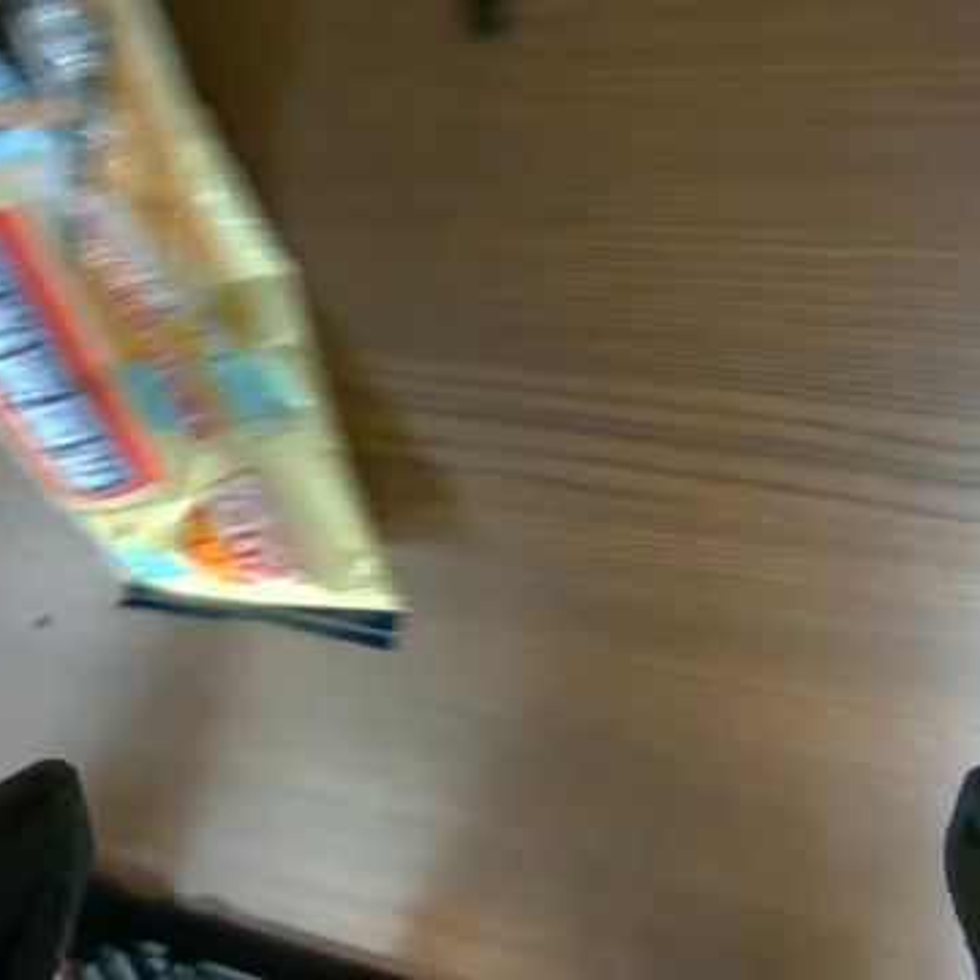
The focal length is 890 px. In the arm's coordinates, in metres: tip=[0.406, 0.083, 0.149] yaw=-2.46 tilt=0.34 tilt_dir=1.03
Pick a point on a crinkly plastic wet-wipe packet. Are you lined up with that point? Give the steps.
Crinkly plastic wet-wipe packet: pixel (12, 172)
Where the gripper would land: (718, 322)
Error right in the image ≈ -0.162 m
Error up in the image ≈ 0.036 m
Image right, in the arm's axes = (cos(yaw), sin(yaw)) = (cos(-2.46), sin(-2.46)) = (-0.777, -0.630)
Image up, in the arm's axes = (-sin(yaw), cos(yaw)) = (0.630, -0.777)
Move = error right × image right + error up × image up = -0.162 × (-0.777, -0.630) + 0.036 × (0.630, -0.777) = (0.149, 0.074) m
Goal = tip + move = (0.406, 0.083) + (0.149, 0.074) = (0.555, 0.157) m
Length of the move = √(0.149² + 0.074²) = 0.166 m
Lined up (within 0.02 m)? 0.166 ≥ 0.02, so no
